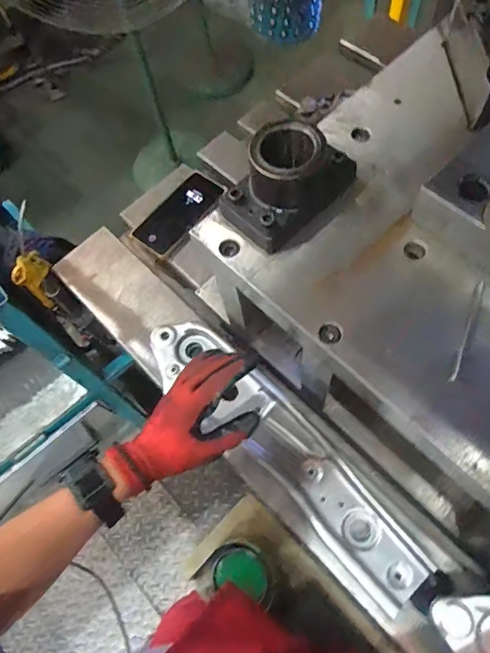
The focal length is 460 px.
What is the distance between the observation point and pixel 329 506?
537 mm

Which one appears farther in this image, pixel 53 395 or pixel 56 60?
pixel 56 60

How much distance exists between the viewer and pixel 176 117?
7.825 feet

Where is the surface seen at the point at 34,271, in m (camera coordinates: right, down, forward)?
(-0.334, -0.088, 0.736)

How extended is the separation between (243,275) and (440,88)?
0.306m

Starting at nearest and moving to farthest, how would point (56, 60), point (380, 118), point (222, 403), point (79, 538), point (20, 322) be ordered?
point (79, 538)
point (380, 118)
point (222, 403)
point (20, 322)
point (56, 60)

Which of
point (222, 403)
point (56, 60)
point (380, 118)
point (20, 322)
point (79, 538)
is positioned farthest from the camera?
point (56, 60)

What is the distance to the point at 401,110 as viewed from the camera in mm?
513

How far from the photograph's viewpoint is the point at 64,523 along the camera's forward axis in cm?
41.6

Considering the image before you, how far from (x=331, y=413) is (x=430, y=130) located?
34.6 cm

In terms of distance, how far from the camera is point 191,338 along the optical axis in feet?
2.067

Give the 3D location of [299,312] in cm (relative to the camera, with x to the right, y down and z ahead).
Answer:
(5.3, -1.3, 44.7)

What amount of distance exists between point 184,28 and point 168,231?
1.816m

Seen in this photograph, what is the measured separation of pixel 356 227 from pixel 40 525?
1.325 ft

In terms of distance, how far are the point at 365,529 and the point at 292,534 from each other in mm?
100

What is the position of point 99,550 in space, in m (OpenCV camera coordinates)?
(-0.389, 0.602, 1.241)

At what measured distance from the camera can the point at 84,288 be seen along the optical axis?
2.391 feet

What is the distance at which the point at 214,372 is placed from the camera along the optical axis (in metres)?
0.472

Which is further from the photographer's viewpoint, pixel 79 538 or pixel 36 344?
pixel 36 344

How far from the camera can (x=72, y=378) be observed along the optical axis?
99.9 centimetres

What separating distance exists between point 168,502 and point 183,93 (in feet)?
6.317

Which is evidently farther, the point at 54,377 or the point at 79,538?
the point at 54,377

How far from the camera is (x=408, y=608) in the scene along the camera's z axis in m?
0.523
